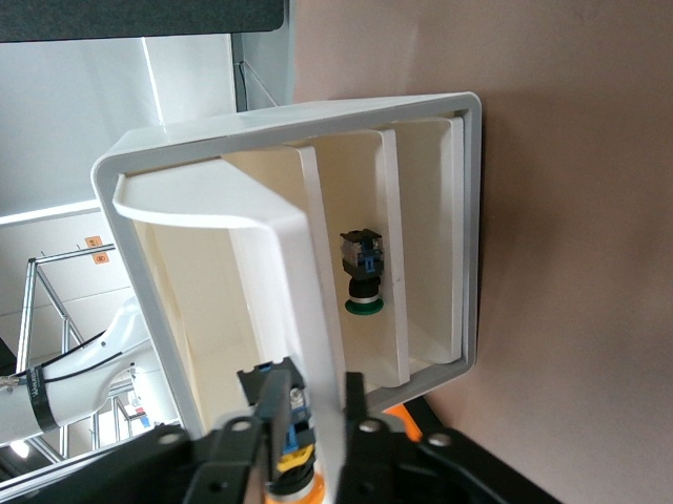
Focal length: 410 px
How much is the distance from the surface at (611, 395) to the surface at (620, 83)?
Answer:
I get 8.4 inches.
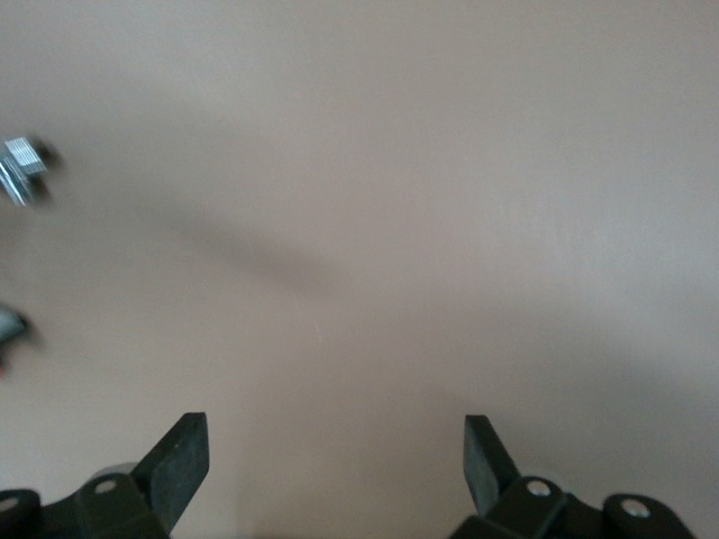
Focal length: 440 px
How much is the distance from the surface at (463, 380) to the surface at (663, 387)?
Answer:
I get 6.5 inches.
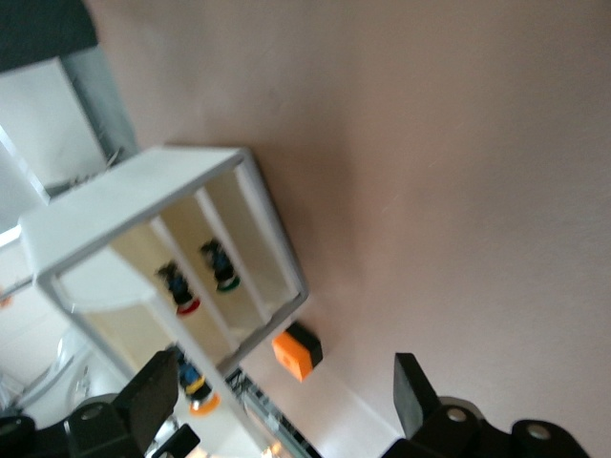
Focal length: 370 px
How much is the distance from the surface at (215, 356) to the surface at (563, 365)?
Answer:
I get 17.8 inches.
